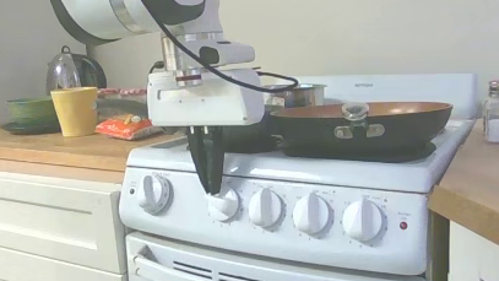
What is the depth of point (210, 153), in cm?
67.6
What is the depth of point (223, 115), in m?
0.640
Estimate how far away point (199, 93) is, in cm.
66.5
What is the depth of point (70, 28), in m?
0.598
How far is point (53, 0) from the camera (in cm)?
58.6
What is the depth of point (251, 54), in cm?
64.3
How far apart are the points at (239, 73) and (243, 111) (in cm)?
4.8
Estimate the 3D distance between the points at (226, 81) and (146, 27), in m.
0.120
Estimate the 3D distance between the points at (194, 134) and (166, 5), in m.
0.205
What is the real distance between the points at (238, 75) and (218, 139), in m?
0.114
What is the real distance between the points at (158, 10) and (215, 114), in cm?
16.2
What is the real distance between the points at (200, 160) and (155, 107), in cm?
10.9
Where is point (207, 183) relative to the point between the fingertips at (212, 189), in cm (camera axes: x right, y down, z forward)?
-0.5, -1.1, -1.2
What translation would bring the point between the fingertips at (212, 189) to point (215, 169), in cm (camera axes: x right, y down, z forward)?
0.5, -3.0, -1.5
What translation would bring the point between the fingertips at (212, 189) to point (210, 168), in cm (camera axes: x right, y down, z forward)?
-0.1, -3.2, -1.9
